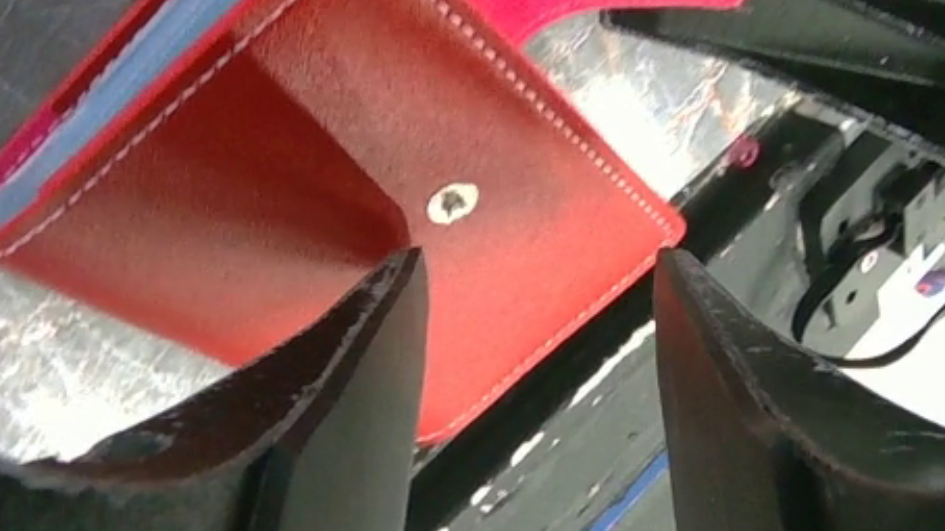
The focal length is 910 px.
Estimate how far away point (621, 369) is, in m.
0.259
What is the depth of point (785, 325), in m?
0.314
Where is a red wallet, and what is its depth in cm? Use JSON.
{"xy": [350, 134], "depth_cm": 13.2}
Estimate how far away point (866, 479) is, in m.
0.059
